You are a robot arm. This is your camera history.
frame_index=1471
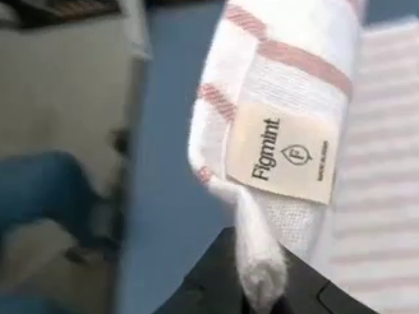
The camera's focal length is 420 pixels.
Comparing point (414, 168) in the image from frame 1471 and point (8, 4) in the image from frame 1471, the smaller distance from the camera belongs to point (414, 168) in the image from frame 1471.
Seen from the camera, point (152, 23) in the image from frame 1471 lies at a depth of 28.8 inches.
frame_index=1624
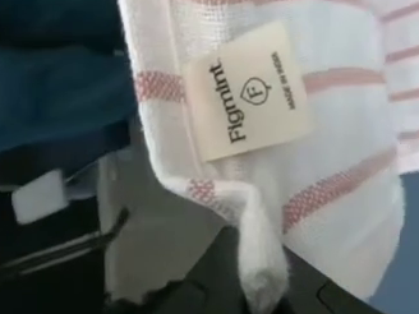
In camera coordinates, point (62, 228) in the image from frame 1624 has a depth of 69.6 inches.
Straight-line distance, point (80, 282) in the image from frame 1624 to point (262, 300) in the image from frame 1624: 74.3 inches.
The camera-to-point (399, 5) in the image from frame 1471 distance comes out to 24.7 inches.
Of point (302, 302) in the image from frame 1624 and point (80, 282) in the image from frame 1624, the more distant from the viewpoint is point (80, 282) in the image from frame 1624.
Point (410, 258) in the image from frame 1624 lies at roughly 13.6 inches from the camera.
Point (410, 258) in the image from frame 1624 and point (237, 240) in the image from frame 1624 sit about 12.1 inches from each other.
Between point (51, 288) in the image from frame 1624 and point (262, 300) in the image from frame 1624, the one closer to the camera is point (262, 300) in the image from frame 1624.
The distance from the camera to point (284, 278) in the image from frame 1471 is 2.9 inches.
